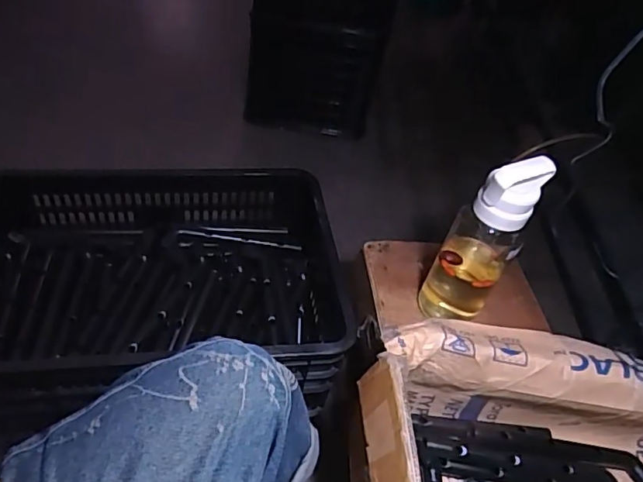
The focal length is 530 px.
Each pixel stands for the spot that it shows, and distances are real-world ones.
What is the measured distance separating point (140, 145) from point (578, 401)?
5.280 feet

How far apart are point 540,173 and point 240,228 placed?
0.512 m

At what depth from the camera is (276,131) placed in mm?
1509

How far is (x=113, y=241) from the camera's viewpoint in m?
0.864

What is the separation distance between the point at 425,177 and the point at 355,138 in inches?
9.09

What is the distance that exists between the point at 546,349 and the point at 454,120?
109.5 centimetres

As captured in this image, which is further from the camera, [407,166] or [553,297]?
[407,166]

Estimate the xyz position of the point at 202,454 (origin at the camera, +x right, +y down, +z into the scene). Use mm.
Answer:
(-102, 181, 441)

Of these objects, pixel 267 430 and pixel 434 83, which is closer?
pixel 267 430

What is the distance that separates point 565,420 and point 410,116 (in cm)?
112.2

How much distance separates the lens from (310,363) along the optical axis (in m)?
0.704

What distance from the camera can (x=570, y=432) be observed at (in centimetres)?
71.8

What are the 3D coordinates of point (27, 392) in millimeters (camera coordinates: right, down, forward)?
(-375, 194, 648)

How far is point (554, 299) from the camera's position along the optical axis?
1217 mm

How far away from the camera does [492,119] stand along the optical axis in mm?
1568

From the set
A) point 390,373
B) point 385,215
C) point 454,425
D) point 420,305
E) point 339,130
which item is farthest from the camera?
point 339,130

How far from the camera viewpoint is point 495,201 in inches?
25.23

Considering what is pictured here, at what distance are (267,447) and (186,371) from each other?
10.1 cm

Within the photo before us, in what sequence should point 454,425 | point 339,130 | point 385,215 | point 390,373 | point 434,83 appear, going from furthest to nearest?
point 434,83 > point 339,130 > point 385,215 > point 454,425 > point 390,373

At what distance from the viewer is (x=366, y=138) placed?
1496 millimetres

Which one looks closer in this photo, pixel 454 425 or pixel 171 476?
pixel 171 476

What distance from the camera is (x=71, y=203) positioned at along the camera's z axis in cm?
85.0

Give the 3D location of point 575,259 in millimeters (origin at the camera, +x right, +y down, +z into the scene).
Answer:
(526, 38, 1142)
